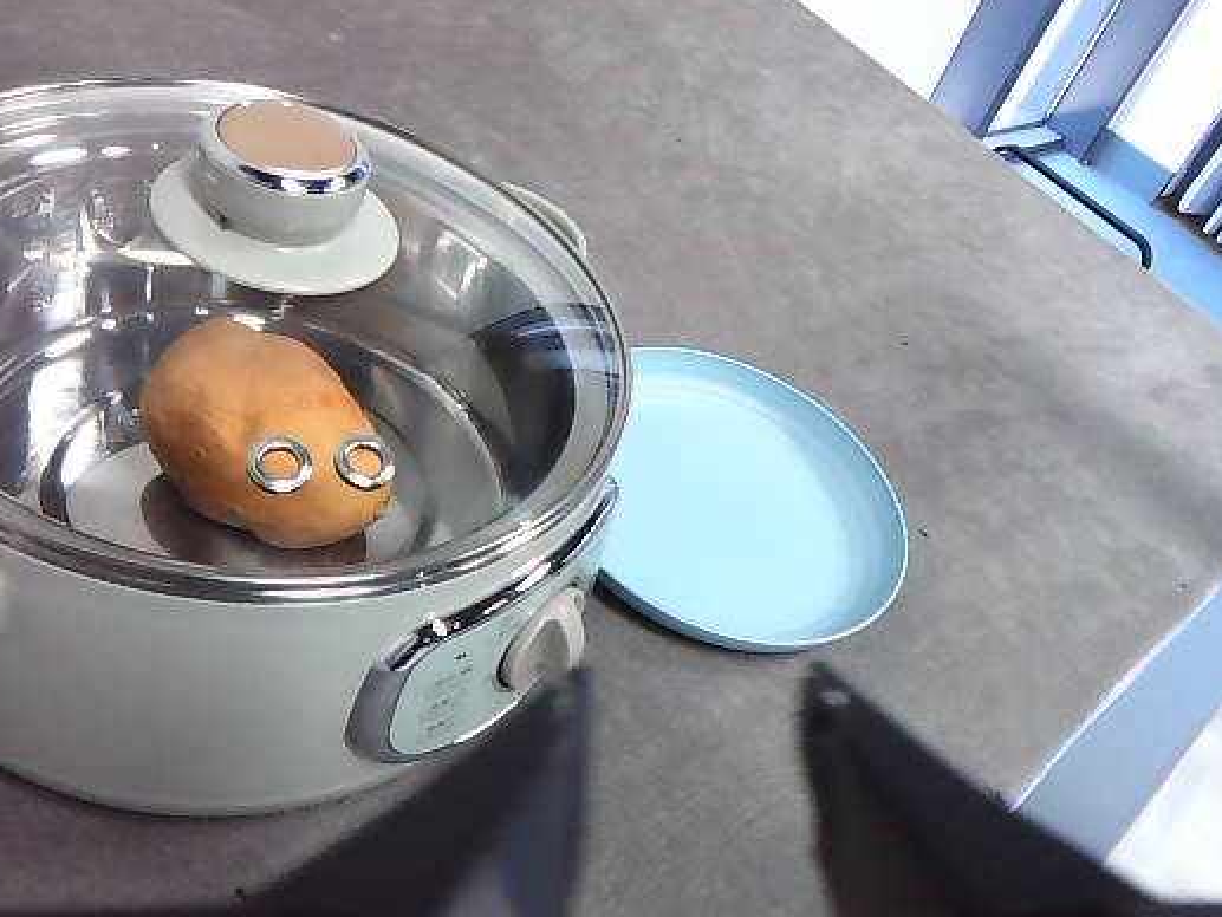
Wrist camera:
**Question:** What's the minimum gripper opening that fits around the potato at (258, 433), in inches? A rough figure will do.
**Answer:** 3

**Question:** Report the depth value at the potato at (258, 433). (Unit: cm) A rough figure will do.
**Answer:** 36

